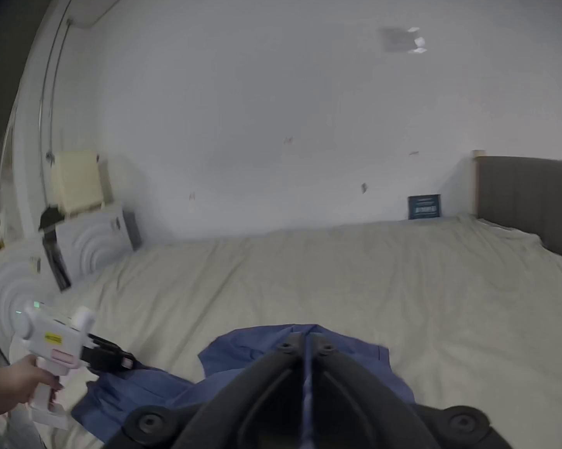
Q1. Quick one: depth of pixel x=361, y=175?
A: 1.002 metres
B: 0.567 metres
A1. A

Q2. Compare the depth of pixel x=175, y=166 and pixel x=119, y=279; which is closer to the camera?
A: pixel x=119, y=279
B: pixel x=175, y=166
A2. A

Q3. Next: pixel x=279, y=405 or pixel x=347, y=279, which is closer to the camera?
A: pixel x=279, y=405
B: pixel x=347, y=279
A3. A

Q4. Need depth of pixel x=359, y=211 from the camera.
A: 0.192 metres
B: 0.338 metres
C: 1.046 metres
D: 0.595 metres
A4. C

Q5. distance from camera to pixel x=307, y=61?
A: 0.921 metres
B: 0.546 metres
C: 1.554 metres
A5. A

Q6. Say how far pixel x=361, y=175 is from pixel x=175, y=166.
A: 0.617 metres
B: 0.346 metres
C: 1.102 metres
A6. C

